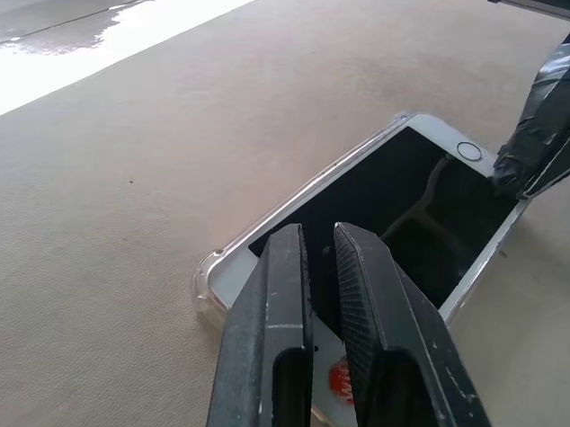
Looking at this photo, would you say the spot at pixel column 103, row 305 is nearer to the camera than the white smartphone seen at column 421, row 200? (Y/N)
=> Y
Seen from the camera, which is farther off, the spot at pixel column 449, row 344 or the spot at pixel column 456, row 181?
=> the spot at pixel column 456, row 181
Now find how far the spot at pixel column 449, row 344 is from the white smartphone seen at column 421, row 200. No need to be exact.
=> 0.08 m
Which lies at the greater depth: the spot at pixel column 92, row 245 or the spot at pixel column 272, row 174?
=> the spot at pixel column 272, row 174
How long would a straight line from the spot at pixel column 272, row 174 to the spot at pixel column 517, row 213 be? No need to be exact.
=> 0.09 m
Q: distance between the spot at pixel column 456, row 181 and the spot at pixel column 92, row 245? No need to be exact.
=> 0.13 m
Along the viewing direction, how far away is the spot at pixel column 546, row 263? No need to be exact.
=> 0.13 m
